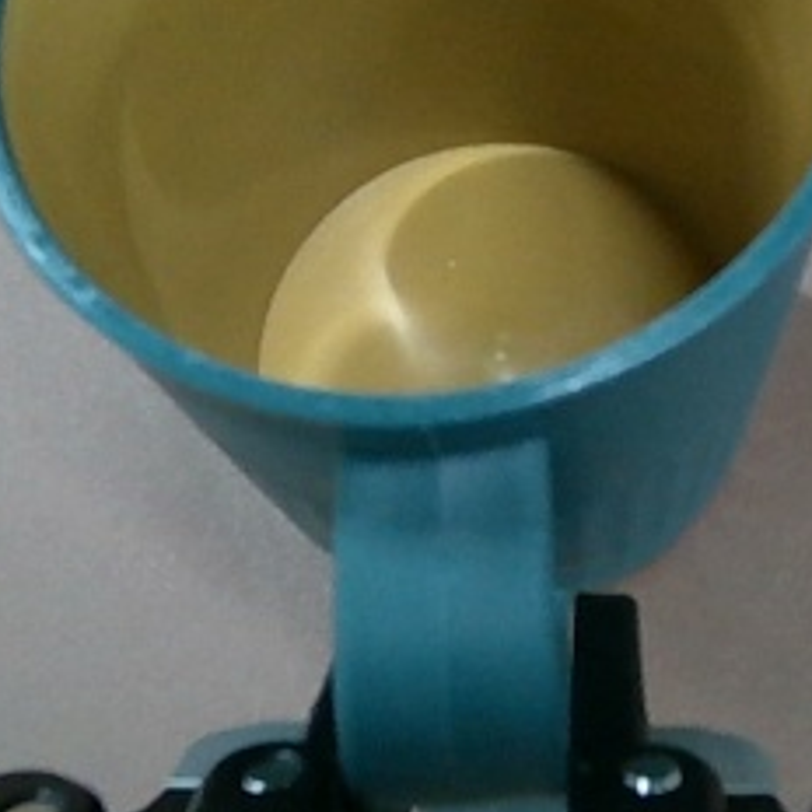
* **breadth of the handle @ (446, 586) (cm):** 2
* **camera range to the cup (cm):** 17
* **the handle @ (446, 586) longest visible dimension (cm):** 3
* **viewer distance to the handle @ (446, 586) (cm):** 10
